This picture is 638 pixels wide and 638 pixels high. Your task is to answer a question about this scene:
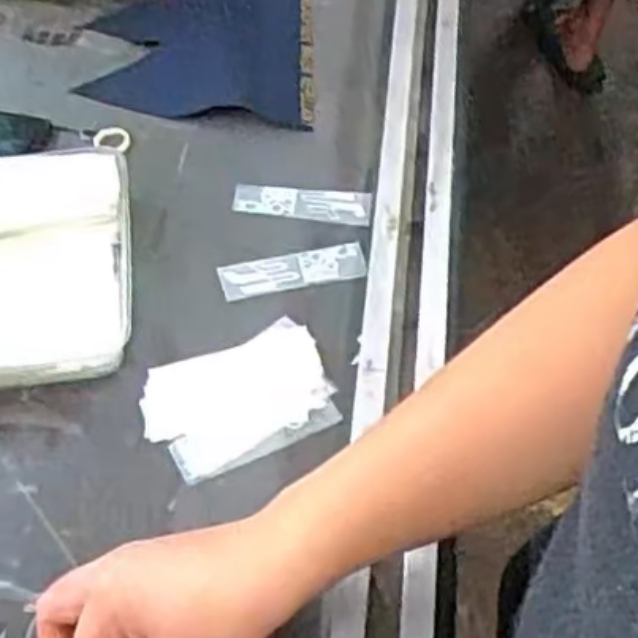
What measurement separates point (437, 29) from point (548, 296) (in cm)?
41.2

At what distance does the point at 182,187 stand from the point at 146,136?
0.055 metres

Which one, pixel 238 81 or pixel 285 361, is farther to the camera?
pixel 238 81

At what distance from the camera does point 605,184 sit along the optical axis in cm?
187.9

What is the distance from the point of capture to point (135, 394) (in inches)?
21.97

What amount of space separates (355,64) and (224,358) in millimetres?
300

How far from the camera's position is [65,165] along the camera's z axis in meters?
0.618

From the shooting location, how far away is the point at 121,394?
0.560m

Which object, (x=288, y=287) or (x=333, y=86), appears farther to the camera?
(x=333, y=86)

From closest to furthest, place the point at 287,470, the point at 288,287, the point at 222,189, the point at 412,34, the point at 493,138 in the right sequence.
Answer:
the point at 287,470
the point at 288,287
the point at 222,189
the point at 412,34
the point at 493,138

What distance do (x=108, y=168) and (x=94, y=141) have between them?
0.072 metres

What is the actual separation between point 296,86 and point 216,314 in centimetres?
21.9

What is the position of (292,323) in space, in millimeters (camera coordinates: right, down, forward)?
(-17, 3, 582)

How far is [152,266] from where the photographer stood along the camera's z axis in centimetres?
61.9

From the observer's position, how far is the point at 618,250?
370 millimetres

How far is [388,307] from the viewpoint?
22.38 inches

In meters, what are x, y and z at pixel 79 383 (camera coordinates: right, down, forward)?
(-0.142, 0.038, 0.562)

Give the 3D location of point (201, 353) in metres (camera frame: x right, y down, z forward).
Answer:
(-0.071, 0.021, 0.573)

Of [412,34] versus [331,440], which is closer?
[331,440]

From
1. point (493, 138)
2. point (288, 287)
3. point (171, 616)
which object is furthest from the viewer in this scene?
point (493, 138)

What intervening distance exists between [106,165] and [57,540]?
0.245m

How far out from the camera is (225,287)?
605 mm

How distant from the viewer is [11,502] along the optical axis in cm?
52.5
